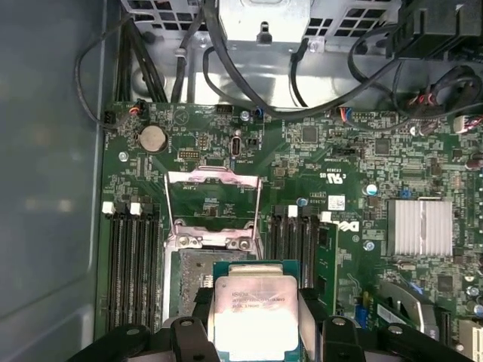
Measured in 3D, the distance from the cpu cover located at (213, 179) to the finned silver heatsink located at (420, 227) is 16 cm.
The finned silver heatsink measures 5 cm across.
